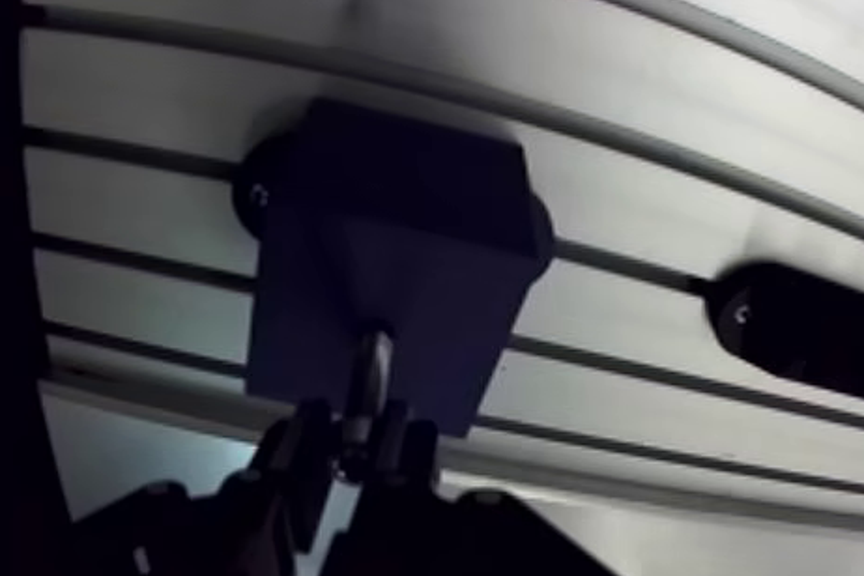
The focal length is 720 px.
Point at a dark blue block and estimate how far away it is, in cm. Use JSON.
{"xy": [406, 234], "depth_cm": 18.6}
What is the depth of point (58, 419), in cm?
31.3
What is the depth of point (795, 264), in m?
0.28
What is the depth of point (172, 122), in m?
0.23
